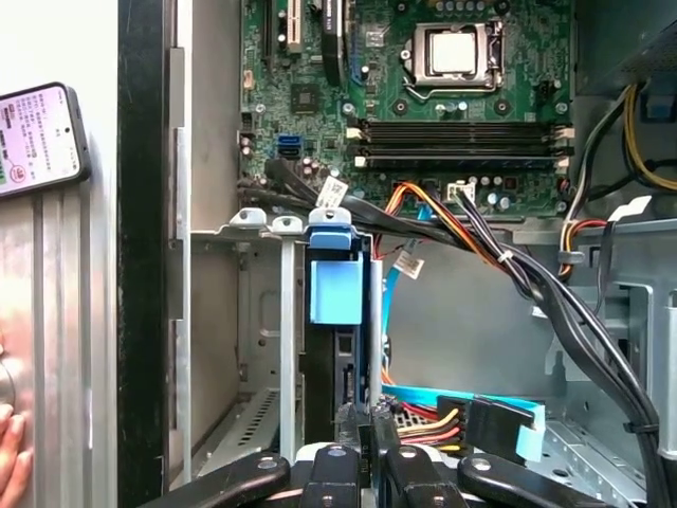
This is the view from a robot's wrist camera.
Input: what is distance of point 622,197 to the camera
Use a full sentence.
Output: The camera sees point 622,197 at a depth of 314 millimetres.
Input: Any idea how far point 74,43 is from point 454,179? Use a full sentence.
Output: The straight-line distance between point 74,43 and point 454,179 is 321 millimetres.
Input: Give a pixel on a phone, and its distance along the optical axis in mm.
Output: 36,137, 326 millimetres
